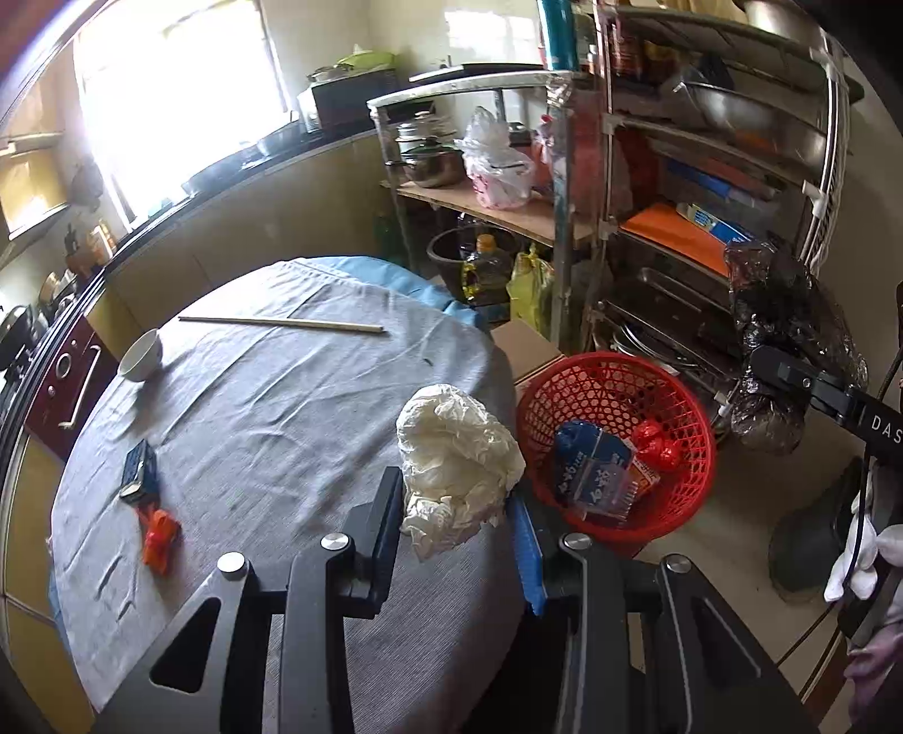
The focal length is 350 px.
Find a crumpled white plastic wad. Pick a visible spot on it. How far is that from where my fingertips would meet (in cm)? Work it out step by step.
Where the fingertips would meet: pixel (449, 479), depth ~ 13.1 cm
Crumpled white plastic wad: pixel (457, 451), depth ~ 10.8 cm
Forward = object depth - fingertip depth = 10.8 - 13.1 = -2.3 cm
Right of the fingertips ~ 0.2 cm
Down from the fingertips ~ -1.5 cm
Distance = sqrt(forward**2 + right**2 + down**2) = sqrt((-2.3)**2 + 0.2**2 + (-1.5)**2) = 2.8 cm
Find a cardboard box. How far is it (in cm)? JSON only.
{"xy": [531, 350], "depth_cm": 60.3}
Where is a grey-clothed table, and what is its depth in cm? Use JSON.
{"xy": [271, 428], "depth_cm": 34.6}
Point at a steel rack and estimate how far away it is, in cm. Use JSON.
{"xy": [706, 169], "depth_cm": 39.9}
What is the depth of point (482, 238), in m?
0.806
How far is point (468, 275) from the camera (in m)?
0.898
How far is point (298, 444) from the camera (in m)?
0.327
